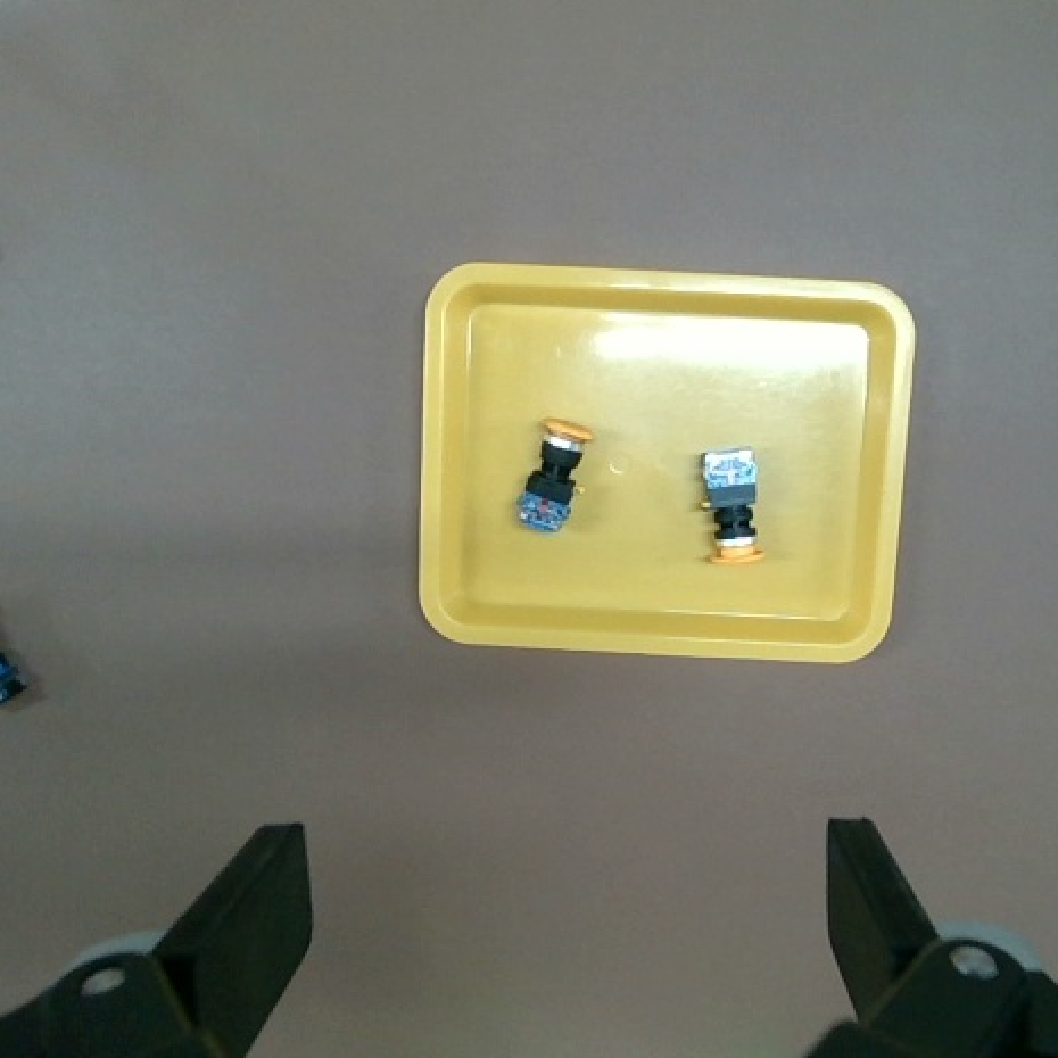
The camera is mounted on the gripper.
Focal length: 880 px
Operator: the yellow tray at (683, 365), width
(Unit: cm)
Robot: About 33.1 centimeters, judging by the image.
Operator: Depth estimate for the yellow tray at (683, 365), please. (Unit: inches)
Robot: The camera is 24.6 inches from the yellow tray at (683, 365).
